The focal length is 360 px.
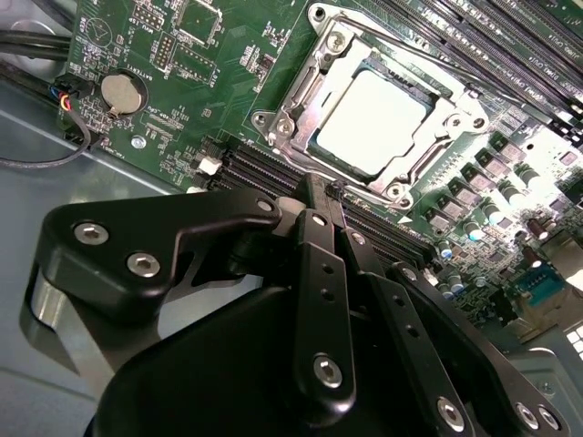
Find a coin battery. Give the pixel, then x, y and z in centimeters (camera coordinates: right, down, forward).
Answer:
[118,92], at (-8.5, -6.2, 17.7)

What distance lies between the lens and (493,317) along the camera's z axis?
247 mm

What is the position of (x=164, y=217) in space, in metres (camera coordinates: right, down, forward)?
(-0.030, 0.000, 0.085)

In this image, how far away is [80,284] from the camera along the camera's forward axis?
6.7 centimetres

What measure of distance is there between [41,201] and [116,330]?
0.415 ft

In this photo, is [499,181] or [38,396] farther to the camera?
[499,181]

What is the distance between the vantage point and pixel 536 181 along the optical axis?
0.186 metres

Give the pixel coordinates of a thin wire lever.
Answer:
(401,46)

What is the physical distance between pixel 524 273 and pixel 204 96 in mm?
224

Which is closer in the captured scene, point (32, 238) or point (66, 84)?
point (32, 238)

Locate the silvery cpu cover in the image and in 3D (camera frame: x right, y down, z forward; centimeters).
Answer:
[297,96], at (0.3, -5.7, 17.1)

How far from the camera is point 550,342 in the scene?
213mm

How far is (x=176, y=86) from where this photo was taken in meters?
0.179

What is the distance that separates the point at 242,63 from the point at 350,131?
61 millimetres

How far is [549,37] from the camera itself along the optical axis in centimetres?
15.3

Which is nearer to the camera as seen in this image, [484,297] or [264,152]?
[264,152]

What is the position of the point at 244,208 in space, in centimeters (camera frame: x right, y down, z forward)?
(-1.3, -0.2, 10.4)

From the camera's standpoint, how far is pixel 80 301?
69 mm

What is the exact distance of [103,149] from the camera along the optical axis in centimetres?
20.3
